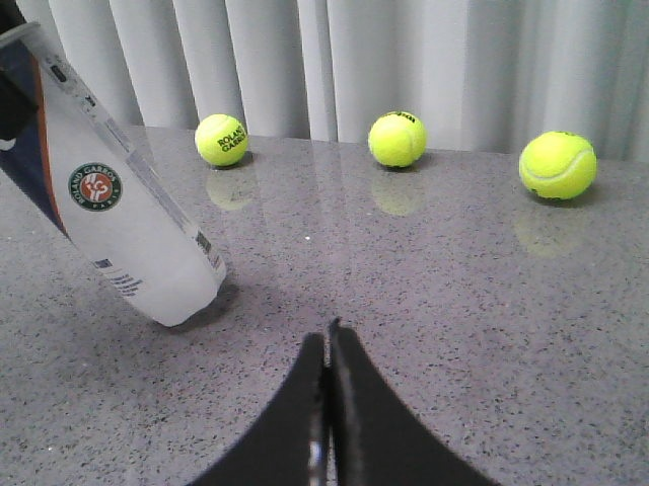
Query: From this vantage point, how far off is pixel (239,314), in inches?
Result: ~15.1 in.
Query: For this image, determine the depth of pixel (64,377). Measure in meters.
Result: ~0.342 m.
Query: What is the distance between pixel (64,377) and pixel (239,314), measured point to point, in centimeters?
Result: ~12.4 cm.
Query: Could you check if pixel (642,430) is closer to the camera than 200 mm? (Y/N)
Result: N.
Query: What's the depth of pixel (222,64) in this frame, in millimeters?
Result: ~757 mm.
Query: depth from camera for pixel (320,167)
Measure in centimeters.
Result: ~63.5 cm.
